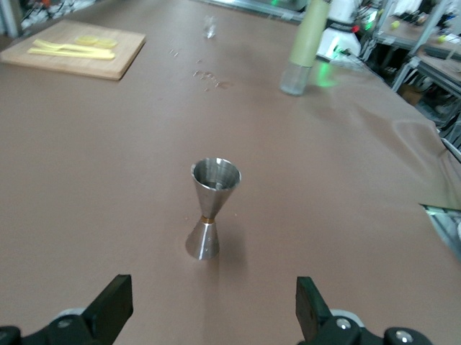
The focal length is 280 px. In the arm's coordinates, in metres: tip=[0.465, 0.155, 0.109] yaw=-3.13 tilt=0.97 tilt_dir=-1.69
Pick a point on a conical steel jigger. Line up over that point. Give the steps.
Conical steel jigger: pixel (217, 176)
Spot straight below the gripper: below the image
Gap right in the image ≈ 0.002 m
Gap up in the image ≈ 0.140 m
Image right, in the arm's axes = (cos(yaw), sin(yaw)) = (cos(-3.13), sin(-3.13)) = (-1.000, -0.012)
Image up, in the arm's axes = (-sin(yaw), cos(yaw)) = (0.012, -1.000)
Move = gap right · image right + gap up · image up = 0.002 · (-1.000, -0.012) + 0.140 · (0.012, -1.000) = (0.000, -0.140) m
Goal = tip + move = (0.465, 0.155) + (0.000, -0.140) = (0.465, 0.015) m
Distance to move = √(0.000² + (-0.140)²) = 0.140 m
Lined up before moving (within 0.02 m)? 0.140 ≥ 0.02, so no
